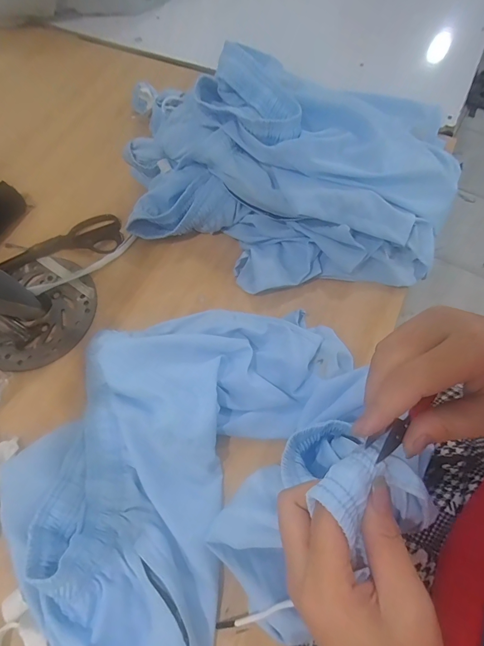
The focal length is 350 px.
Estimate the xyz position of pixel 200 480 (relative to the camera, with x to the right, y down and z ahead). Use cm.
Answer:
(-4.7, 18.1, 40.6)

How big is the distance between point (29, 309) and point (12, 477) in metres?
0.213

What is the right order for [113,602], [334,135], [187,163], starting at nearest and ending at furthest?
[113,602] → [334,135] → [187,163]

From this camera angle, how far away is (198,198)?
0.526 meters

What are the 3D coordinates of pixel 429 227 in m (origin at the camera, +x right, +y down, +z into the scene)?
(0.280, -0.142, 0.529)

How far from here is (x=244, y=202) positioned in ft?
1.716

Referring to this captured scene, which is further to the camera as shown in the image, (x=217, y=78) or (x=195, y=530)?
(x=217, y=78)

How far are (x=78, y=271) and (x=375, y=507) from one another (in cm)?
51.4

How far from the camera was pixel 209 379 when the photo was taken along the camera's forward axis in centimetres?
44.2

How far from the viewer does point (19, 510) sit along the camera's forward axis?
15.33 inches

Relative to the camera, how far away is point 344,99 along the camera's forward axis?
501mm

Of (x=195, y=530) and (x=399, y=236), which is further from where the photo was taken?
(x=399, y=236)

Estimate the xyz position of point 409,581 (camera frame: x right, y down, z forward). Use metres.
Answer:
(0.087, 0.134, 0.183)

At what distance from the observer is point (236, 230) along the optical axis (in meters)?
0.548

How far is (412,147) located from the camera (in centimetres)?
54.0

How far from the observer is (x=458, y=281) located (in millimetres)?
1248

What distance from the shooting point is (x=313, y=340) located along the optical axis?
464 millimetres

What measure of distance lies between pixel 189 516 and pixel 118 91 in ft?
2.565

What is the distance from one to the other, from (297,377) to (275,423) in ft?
0.208

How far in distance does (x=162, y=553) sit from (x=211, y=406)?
0.519 feet

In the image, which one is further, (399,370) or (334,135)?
(334,135)

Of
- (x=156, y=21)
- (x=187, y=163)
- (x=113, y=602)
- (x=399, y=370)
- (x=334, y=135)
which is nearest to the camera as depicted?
(x=399, y=370)

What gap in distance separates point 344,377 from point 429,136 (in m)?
0.436
